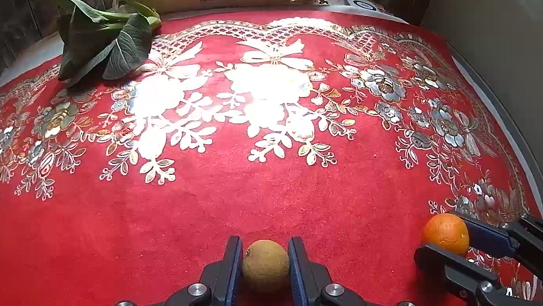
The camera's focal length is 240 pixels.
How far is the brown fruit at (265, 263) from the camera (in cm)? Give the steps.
True span ~ 2.6 cm
Endpoints: (265, 239), (265, 292)
Span in pixels = 292 - 239 = 53 px
Depth = focal length * true span / span in pixels = 240 * 2.6 / 53 = 11.8 cm
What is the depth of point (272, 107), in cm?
18.1
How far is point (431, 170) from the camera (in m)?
0.166
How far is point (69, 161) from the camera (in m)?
0.148
